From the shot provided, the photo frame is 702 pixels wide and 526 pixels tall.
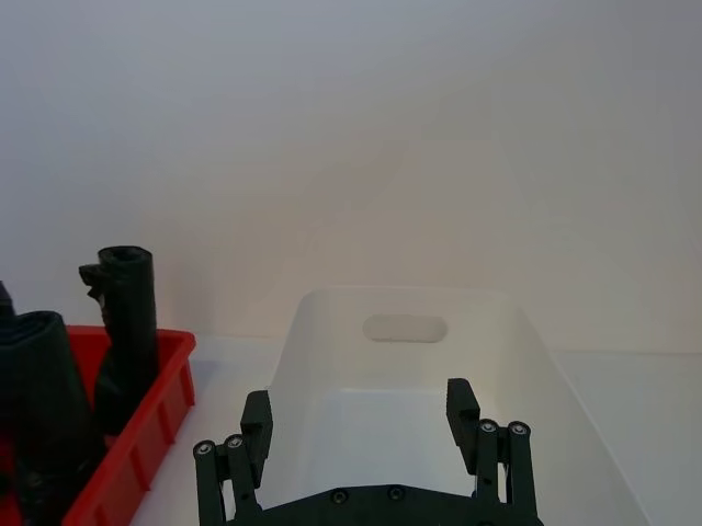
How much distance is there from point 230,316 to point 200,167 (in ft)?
0.59

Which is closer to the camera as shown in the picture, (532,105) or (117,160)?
(532,105)

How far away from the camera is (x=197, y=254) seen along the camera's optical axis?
0.48 m

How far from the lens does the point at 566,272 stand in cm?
44.9

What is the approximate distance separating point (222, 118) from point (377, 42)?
162mm

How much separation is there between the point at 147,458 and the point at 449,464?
241 millimetres

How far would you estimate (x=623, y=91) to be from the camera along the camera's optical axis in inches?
14.47

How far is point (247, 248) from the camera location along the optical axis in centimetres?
47.5

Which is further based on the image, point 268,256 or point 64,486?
point 268,256

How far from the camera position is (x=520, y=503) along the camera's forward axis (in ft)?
0.40

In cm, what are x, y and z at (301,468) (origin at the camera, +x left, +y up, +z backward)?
(3.9, -16.8, -35.1)

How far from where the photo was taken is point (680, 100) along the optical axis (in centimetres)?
36.6

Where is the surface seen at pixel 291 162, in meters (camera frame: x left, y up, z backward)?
(0.057, 0.100, -0.427)

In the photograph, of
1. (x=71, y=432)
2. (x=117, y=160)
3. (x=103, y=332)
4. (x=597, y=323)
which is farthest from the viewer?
(x=597, y=323)

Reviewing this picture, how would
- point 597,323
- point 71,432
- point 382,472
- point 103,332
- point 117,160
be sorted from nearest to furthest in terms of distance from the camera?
1. point 71,432
2. point 382,472
3. point 103,332
4. point 117,160
5. point 597,323

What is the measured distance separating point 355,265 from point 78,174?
30.9 centimetres

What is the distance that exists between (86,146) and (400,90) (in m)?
0.32

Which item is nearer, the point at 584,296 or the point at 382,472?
the point at 382,472

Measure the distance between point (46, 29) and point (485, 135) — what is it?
412 mm

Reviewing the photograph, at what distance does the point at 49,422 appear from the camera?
0.26 m

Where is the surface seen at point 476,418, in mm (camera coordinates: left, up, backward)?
(-45, -55, -152)

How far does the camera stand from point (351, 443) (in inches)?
14.83

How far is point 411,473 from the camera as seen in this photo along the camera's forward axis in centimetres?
34.6
